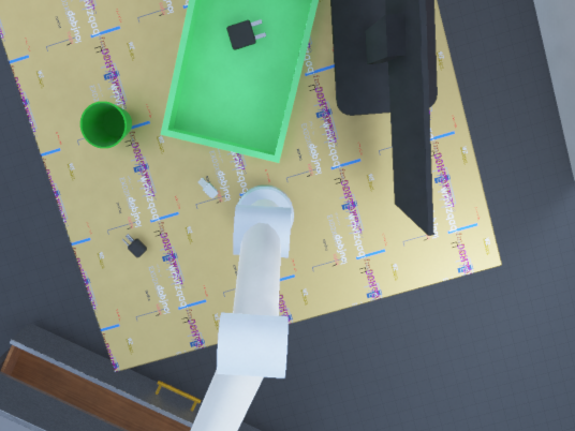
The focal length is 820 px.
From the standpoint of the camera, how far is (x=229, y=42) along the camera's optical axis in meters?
1.40

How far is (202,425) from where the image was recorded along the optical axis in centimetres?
108.3

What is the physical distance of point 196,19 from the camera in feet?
4.57

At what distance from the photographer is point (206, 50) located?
1.40m

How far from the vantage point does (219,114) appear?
1.42 m

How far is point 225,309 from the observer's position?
1467 mm

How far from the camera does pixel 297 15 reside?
1394 mm

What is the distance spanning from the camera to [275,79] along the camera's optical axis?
1.41 meters

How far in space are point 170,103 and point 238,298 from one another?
421 mm

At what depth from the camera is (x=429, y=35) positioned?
1393 millimetres

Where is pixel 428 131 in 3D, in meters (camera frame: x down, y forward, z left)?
(-0.104, 1.033, -0.174)

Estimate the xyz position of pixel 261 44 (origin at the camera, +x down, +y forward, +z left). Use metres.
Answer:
(-0.287, 1.400, 0.045)

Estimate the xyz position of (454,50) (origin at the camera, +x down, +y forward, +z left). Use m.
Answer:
(-0.395, 2.022, -0.400)
